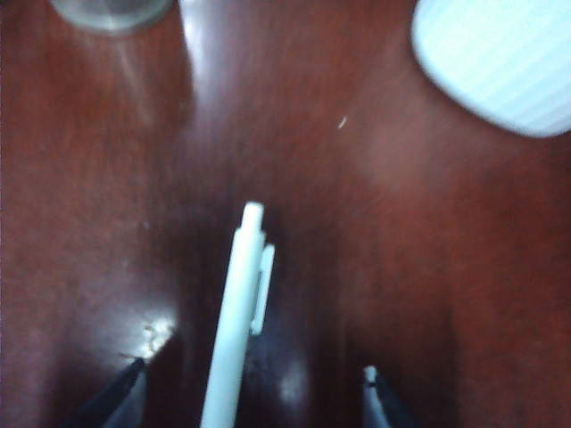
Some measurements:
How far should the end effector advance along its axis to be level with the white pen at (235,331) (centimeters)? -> 2.0cm.
